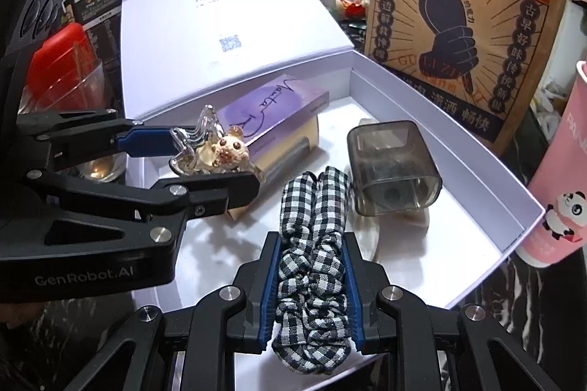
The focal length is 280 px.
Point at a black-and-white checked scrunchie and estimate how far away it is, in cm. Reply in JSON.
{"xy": [312, 251], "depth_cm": 10.1}
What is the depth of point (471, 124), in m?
0.206
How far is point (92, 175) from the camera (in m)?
0.216
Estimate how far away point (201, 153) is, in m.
0.141
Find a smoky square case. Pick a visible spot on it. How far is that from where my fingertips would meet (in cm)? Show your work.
Where the fingertips would meet: at (313, 242), depth ≈ 12.9 cm
Smoky square case: at (391, 170), depth ≈ 13.1 cm
Ahead = object depth − fingertip depth = 13.1 − 12.9 = 0.2 cm
Right of the fingertips ≈ 3.8 cm
Down from the fingertips ≈ -3.5 cm
Total distance = √(ahead² + right² + down²) = √(0.2² + 3.8² + (-3.5)²) = 5.2 cm
